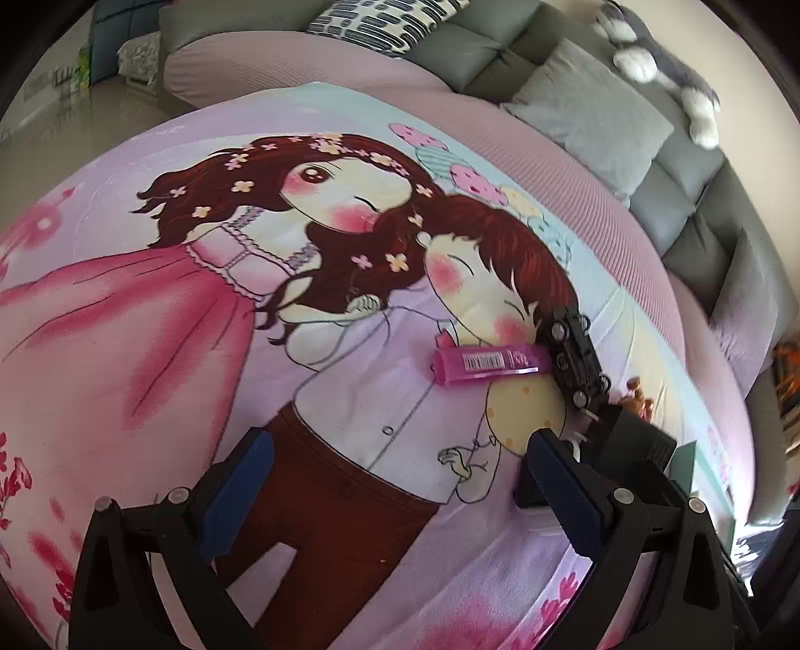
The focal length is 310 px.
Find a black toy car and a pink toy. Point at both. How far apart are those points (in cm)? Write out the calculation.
Black toy car: pixel (579, 375), depth ≈ 16.5 cm
Pink toy: pixel (473, 362), depth ≈ 15.4 cm
Gap across the image ≈ 7.3 cm
Depth gap = 16.5 - 15.4 = 1.1 cm
Straight-line distance = sqrt(gap across the image^2 + depth gap^2) = sqrt(7.3^2 + 1.1^2) = 7.4 cm
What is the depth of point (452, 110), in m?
0.40
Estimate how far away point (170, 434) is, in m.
0.09
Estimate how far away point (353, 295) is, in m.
0.15
